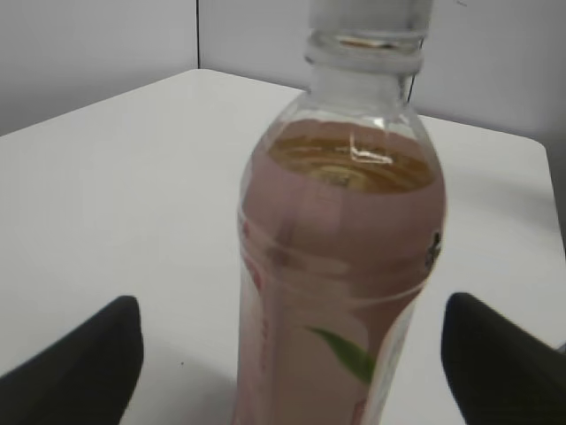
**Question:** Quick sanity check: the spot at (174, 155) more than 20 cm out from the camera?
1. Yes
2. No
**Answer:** 1

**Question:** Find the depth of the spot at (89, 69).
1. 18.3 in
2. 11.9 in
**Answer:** 1

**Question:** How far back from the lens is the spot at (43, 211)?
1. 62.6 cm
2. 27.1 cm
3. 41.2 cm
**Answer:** 2

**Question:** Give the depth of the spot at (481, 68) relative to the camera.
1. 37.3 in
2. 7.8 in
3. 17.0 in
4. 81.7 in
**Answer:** 3

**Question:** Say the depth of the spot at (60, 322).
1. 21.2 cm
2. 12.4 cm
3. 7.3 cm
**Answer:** 1

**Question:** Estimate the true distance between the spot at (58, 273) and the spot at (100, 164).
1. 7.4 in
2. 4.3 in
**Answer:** 2

